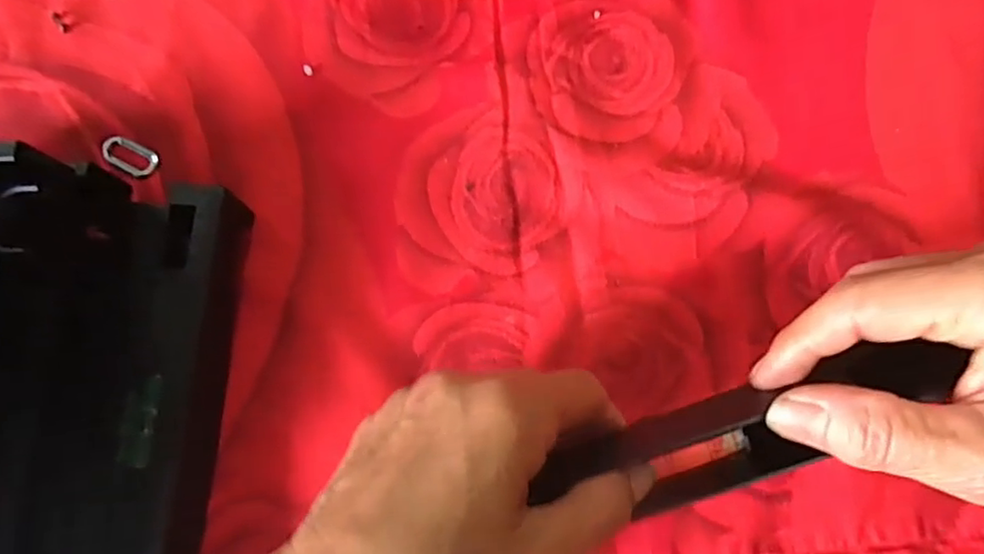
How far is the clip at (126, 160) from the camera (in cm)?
29.2
